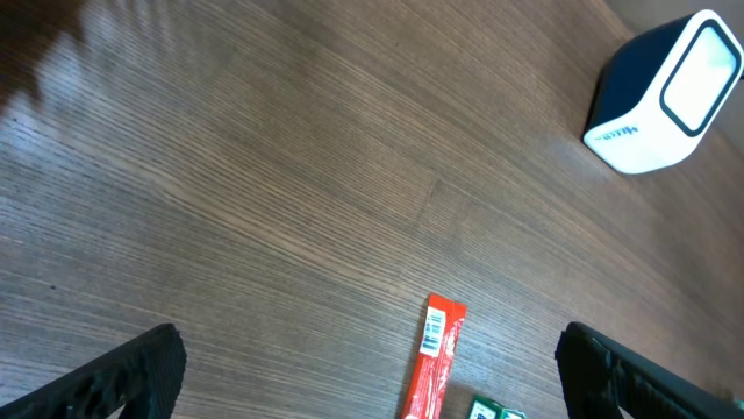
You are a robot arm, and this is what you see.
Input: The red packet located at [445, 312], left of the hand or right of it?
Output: Right.
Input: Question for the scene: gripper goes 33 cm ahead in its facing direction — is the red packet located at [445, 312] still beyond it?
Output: Nope.
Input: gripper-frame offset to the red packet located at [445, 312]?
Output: 5.5 cm to the right, 12.2 cm down and 15.1 cm forward.
